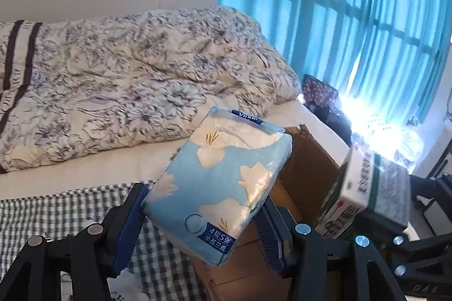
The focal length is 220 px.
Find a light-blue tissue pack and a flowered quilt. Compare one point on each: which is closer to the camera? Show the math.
Light-blue tissue pack: pixel (220, 177), depth ≈ 9.2 cm
Flowered quilt: pixel (29, 94), depth ≈ 56.5 cm
Depths: 9.2 < 56.5
Closer: light-blue tissue pack
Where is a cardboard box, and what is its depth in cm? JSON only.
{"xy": [245, 293], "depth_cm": 25.3}
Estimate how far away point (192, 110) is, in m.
0.524
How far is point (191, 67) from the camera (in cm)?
61.2
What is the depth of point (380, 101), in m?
1.552
